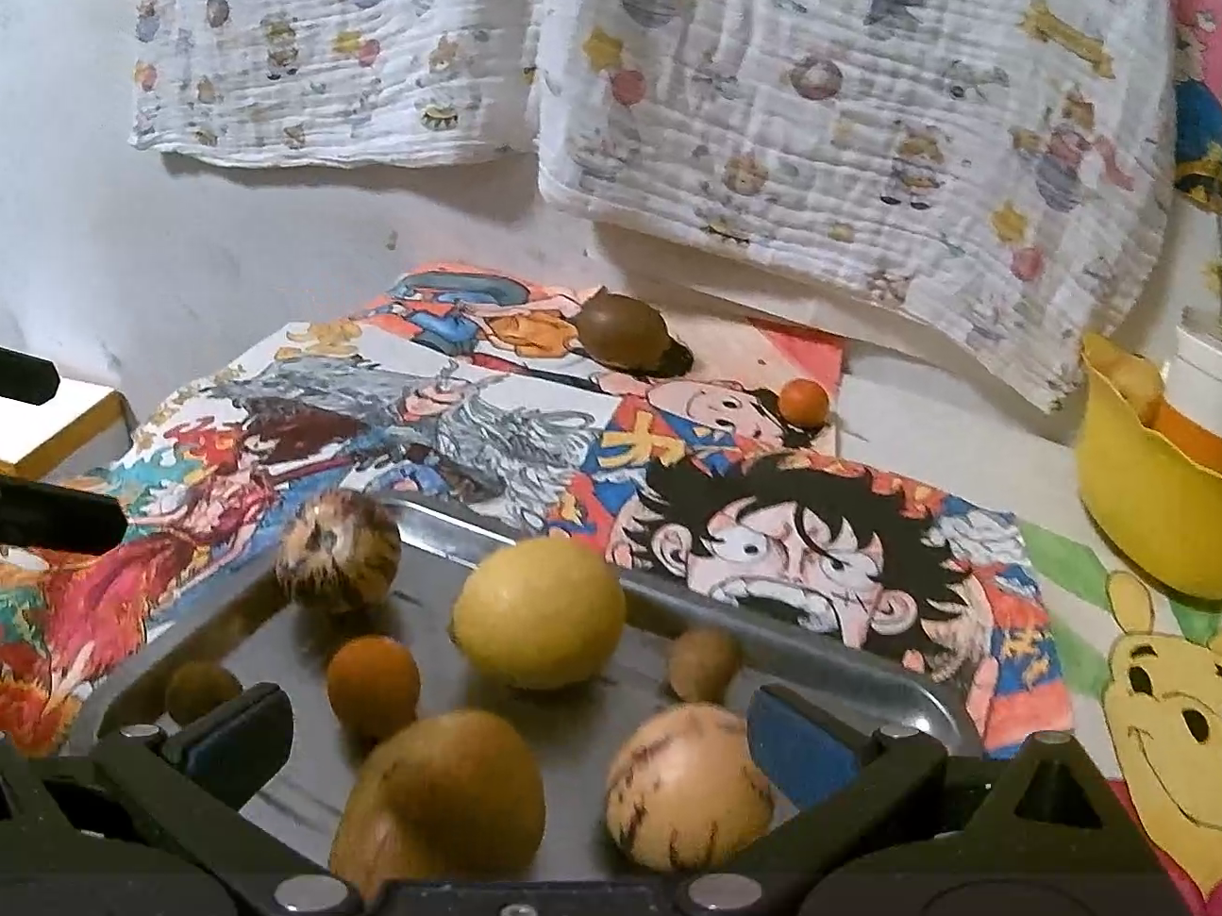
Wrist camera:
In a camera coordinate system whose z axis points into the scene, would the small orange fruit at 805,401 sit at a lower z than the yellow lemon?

no

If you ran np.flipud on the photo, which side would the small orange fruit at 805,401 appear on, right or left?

right

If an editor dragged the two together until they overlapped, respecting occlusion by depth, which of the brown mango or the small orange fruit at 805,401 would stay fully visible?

the brown mango

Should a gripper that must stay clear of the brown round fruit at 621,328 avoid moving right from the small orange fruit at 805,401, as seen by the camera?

no

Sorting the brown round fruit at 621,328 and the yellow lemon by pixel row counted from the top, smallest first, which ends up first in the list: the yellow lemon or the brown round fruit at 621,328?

the brown round fruit

